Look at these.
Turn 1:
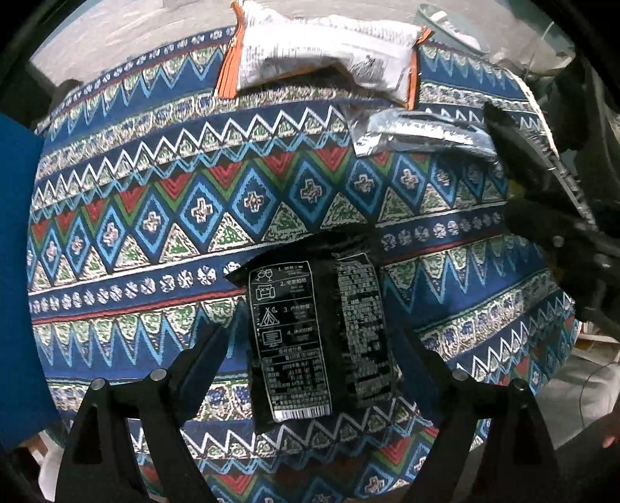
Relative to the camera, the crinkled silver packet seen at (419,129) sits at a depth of 13.2 cm.
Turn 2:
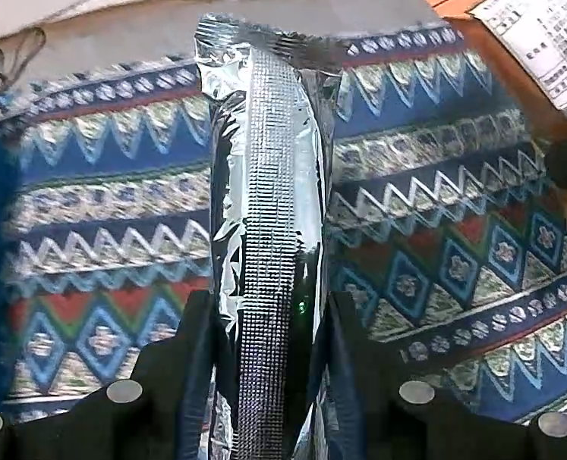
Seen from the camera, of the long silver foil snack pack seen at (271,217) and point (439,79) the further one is point (439,79).
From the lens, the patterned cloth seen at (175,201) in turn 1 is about 13.3 cm away.
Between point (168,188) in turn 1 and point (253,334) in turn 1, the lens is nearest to point (253,334) in turn 1.
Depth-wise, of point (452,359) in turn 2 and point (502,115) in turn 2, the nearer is point (452,359) in turn 2.
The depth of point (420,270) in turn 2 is 27.6 cm.
